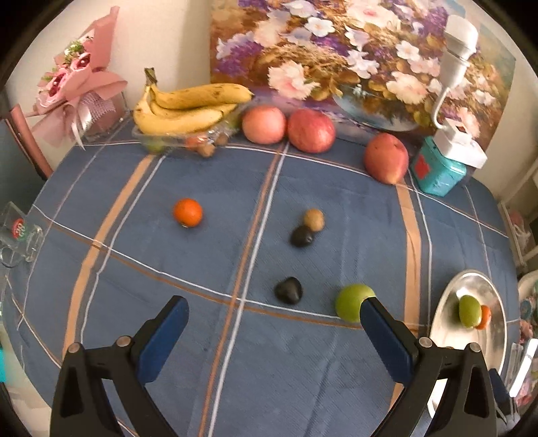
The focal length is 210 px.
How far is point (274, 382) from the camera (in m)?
0.167
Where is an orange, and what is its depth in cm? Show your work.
Position in the image: (187, 210)
Opposite edges: (180, 223), (197, 201)
Span in pixels = √((197 - 180)² + (223 - 201)²) = 28 px
True span ≈ 3.2 cm
Depth = focal length · true span / span in pixels = 210 · 3.2 / 28 = 24.0 cm
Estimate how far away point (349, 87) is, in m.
0.264
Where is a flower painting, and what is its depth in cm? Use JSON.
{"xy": [369, 85], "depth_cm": 25.1}
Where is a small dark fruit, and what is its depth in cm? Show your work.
Position in the image: (288, 291)
Opposite edges: (278, 298), (301, 285)
Span in pixels = √((301 - 278)² + (298 - 285)²) = 26 px
True span ≈ 2.6 cm
Depth = focal length · true span / span in pixels = 210 · 2.6 / 26 = 21.0 cm
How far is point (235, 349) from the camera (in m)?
0.182
